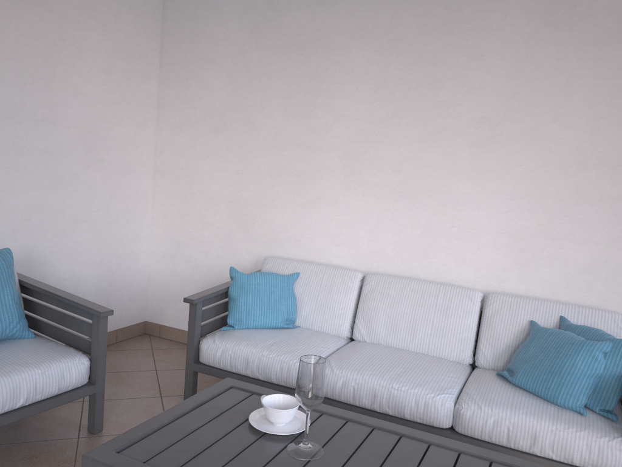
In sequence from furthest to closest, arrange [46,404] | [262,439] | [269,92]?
[269,92] > [46,404] > [262,439]

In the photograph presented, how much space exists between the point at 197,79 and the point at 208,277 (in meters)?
1.37

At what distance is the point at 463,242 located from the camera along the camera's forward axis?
3.03 meters

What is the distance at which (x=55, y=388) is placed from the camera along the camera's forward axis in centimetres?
231

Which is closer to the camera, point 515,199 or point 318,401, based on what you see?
point 318,401

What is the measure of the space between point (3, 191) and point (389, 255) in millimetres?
2182

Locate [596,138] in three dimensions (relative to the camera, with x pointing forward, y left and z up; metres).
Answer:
(2.72, -1.44, 0.48)

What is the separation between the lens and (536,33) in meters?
2.81

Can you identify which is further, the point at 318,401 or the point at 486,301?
the point at 486,301

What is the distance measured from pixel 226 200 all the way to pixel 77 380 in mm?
1622

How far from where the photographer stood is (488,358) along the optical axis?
2.71 m

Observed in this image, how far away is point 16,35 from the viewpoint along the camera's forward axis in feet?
9.39

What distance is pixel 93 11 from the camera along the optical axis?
10.8ft

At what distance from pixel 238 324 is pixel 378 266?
91cm

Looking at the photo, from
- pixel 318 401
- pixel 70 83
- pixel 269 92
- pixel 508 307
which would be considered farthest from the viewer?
pixel 269 92

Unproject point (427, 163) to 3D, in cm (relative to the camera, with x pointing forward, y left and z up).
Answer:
(309, -67, 40)

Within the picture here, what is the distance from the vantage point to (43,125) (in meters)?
3.07

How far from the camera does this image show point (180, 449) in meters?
1.56

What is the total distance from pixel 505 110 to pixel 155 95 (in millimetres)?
2384

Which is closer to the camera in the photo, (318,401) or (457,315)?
(318,401)

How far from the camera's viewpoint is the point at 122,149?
364 centimetres

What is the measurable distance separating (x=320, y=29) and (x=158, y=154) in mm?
1477

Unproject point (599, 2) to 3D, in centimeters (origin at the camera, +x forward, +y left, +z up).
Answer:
(268, -144, 115)
